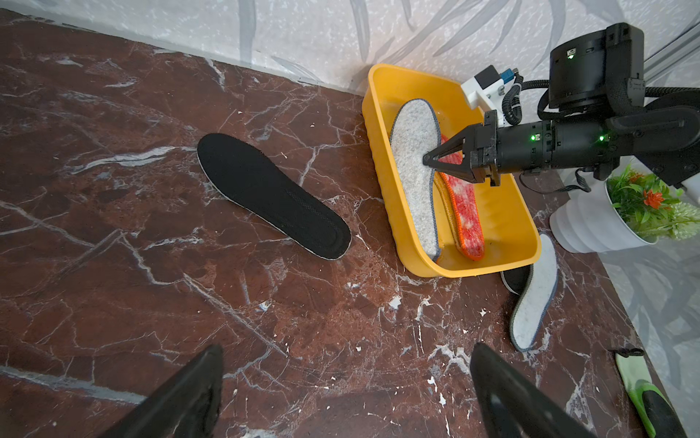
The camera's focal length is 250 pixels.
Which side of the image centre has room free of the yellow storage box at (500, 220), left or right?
Left

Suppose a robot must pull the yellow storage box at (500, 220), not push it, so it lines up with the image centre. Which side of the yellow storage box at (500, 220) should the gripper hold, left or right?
Left

